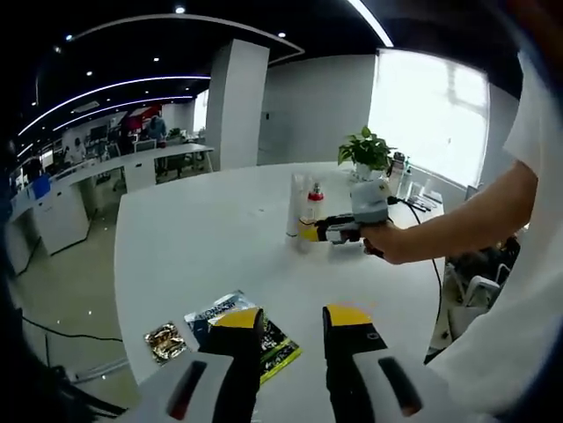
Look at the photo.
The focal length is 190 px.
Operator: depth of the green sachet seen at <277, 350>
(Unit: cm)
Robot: 22.4
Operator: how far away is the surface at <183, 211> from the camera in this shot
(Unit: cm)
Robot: 55.6
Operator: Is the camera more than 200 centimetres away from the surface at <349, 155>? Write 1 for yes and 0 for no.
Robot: 0
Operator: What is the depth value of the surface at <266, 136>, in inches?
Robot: 137.7
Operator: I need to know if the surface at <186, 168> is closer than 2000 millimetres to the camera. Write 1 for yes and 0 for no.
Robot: 0
